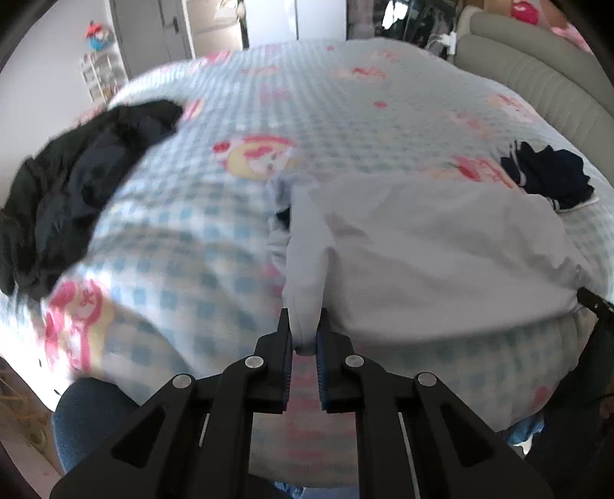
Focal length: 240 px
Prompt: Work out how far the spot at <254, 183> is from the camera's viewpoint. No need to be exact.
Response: 27 centimeters.

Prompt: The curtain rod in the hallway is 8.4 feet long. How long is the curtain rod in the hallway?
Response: 8.4 feet

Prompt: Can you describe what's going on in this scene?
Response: A black gripper reaches over a bed covered with a pale blue and white checked sheet with pink and red cartoon-like prints. A pale piece of fabric is spread out in front of the gripper, with dark fabric lying to the left and a smaller dark bundle to the right. A padded headboard is at the right, and some doors and a white wall are in the background.

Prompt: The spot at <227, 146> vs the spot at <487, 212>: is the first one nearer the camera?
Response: No.

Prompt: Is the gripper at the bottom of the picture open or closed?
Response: It is partly open, with a small gap between its two black fingers.

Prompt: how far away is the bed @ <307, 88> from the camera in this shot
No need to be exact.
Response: 49 centimeters.

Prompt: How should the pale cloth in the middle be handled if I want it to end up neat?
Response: Grip it gently by an edge and lift slowly, smoothing out the creases before folding it.

